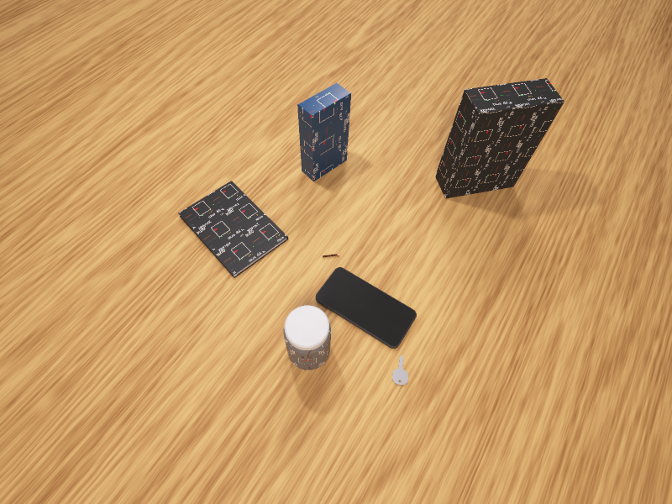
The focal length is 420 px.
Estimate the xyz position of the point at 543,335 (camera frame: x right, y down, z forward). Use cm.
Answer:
(34.3, 13.8, 69.3)

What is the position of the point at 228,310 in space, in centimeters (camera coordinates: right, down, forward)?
(-18.0, 9.7, 70.2)

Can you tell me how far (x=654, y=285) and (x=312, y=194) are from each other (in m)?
0.643

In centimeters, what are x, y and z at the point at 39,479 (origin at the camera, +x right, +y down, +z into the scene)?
(-40.0, 30.7, 56.8)

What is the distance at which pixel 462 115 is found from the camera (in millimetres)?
708

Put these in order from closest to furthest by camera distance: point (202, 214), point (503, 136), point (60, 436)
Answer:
point (60, 436) < point (503, 136) < point (202, 214)

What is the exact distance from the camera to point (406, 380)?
64.6cm

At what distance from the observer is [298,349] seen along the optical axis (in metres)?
0.579

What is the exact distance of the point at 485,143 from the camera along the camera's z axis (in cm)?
71.9

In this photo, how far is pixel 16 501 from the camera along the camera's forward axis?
0.554m

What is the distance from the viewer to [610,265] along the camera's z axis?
76.6cm

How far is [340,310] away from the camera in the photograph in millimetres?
698

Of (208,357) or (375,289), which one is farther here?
(375,289)

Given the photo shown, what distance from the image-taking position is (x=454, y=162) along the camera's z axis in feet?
2.528

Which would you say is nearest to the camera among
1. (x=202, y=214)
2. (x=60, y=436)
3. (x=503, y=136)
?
(x=60, y=436)

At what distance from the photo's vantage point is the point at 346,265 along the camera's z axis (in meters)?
0.753

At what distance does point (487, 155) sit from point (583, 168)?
28.9 cm

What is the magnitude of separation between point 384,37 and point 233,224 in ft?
2.282

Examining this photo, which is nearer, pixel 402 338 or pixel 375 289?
pixel 402 338

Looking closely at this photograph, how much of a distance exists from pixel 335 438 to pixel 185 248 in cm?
41.8

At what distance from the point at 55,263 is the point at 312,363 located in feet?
1.621

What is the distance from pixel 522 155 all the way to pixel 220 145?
1.984 feet

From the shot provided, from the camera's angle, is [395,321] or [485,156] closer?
[395,321]
